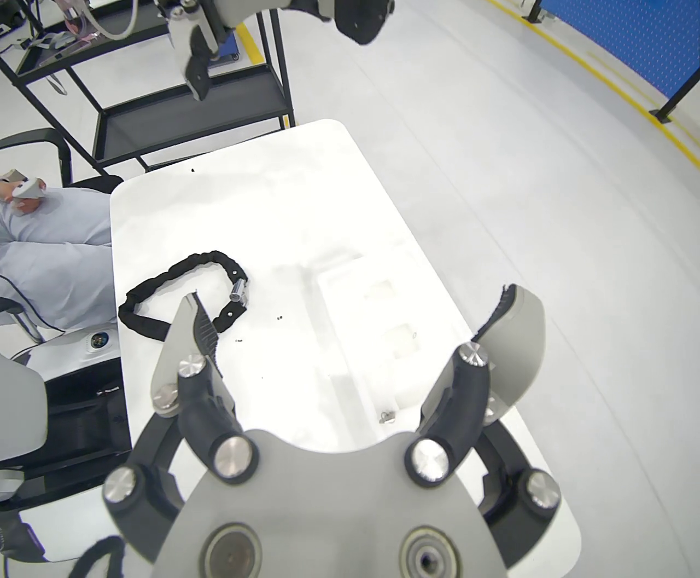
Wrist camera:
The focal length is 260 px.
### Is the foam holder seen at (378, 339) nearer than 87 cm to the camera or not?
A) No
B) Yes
B

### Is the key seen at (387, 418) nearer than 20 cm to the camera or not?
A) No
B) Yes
A

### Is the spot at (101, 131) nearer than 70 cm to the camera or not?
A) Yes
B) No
B

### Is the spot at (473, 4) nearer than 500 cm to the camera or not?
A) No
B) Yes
B

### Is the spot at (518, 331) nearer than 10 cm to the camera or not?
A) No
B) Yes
B

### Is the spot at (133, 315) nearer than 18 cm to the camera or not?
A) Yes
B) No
B

